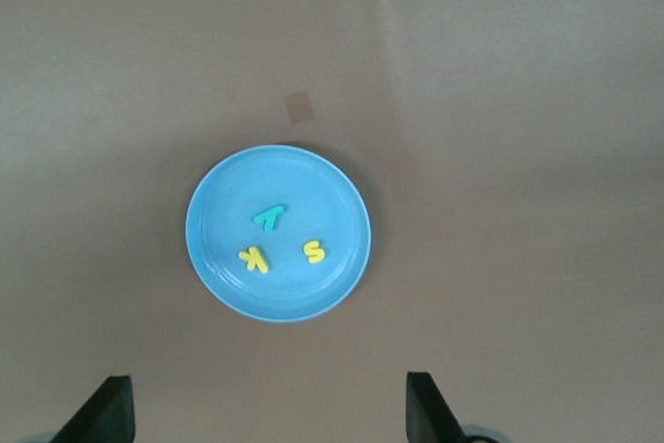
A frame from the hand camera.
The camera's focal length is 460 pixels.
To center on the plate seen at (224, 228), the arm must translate left.
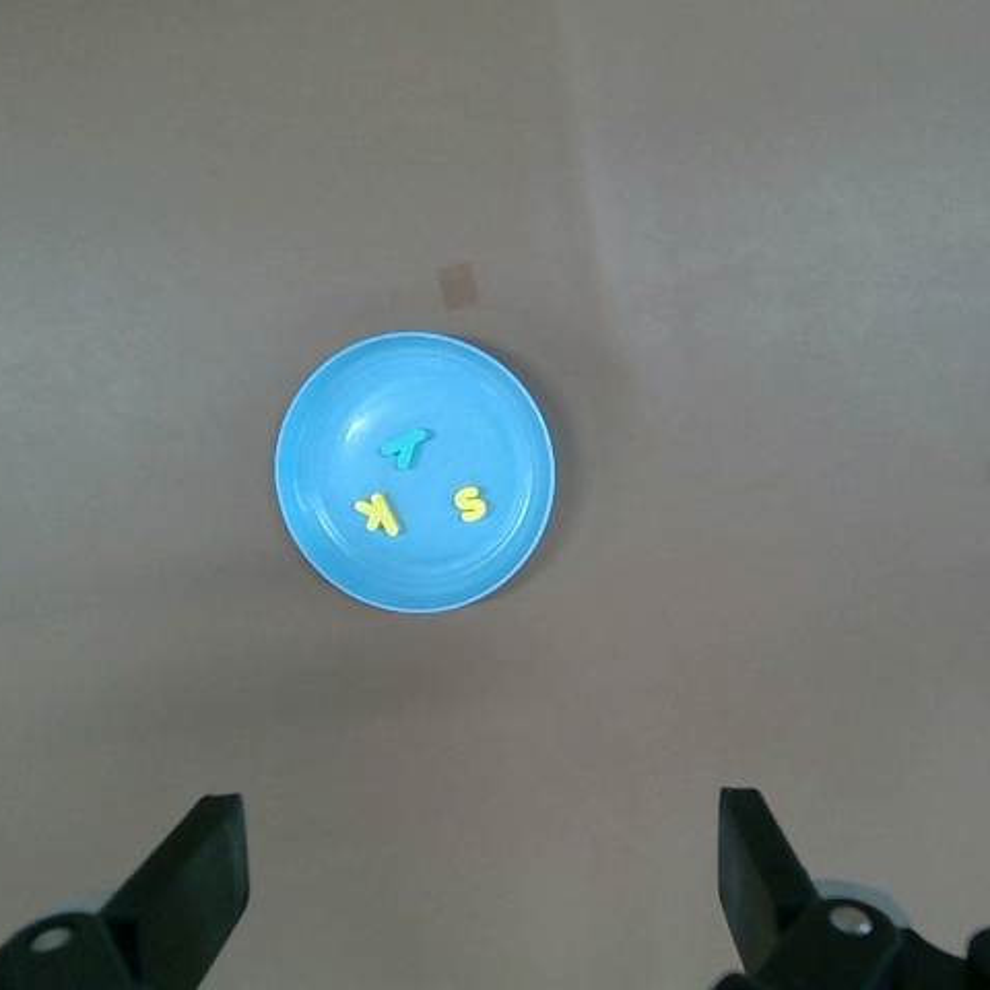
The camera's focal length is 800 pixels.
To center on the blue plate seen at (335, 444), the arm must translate left.
